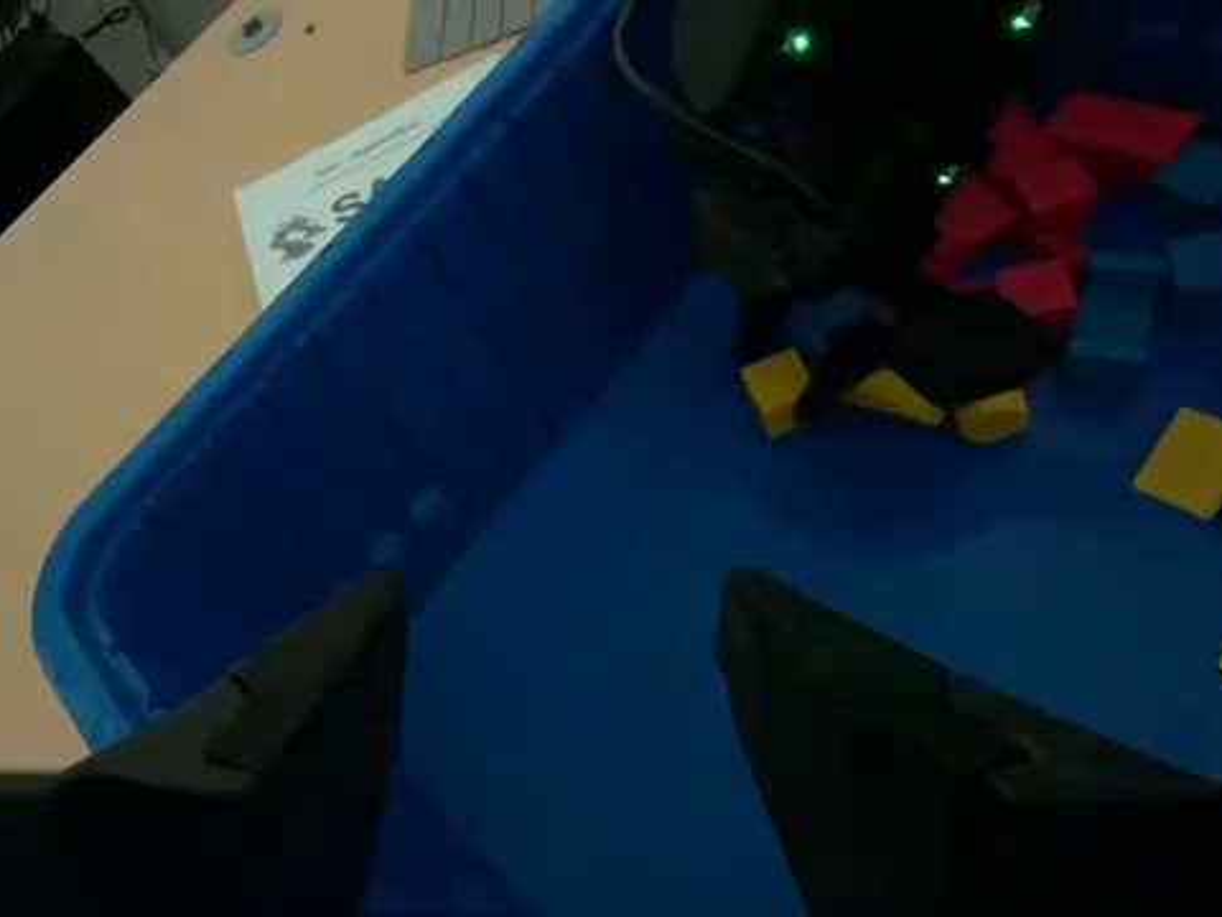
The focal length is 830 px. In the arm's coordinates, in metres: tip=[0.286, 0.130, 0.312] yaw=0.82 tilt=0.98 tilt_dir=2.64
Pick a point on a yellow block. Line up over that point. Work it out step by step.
Yellow block: pixel (1207, 449)
Going straight down, the gripper lands at: (774, 885)
Error right in the image: about 0.208 m
Error up in the image: about 0.150 m
Image right, in the arm's axes = (cos(yaw), sin(yaw)) = (cos(0.82), sin(0.82)) = (0.682, 0.731)
Image up, in the arm's axes = (-sin(yaw), cos(yaw)) = (-0.731, 0.682)
Move = error right * image right + error up * image up = 0.208 * (0.682, 0.731) + 0.150 * (-0.731, 0.682) = (0.032, 0.254) m
Target = tip + move = (0.286, 0.130) + (0.032, 0.254) = (0.318, 0.384) m
Distance to move = sqrt(0.032^2 + 0.254^2) = 0.256 m
Lined up already (within 0.02 m)? 0.256 >= 0.02, so no
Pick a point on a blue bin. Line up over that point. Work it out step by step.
Blue bin: pixel (467, 421)
Going straight down, the gripper lands at: (774, 885)
Error right in the image: about -0.108 m
Error up in the image: about 0.212 m
Image right, in the arm's axes = (cos(yaw), sin(yaw)) = (cos(0.82), sin(0.82)) = (0.682, 0.731)
Image up, in the arm's axes = (-sin(yaw), cos(yaw)) = (-0.731, 0.682)
Move = error right * image right + error up * image up = -0.108 * (0.682, 0.731) + 0.212 * (-0.731, 0.682) = (-0.229, 0.066) m
Target = tip + move = (0.286, 0.130) + (-0.229, 0.066) = (0.057, 0.196) m
Distance to move = sqrt((-0.229)^2 + 0.066^2) = 0.238 m
Lined up already (within 0.02 m)? 0.238 >= 0.02, so no
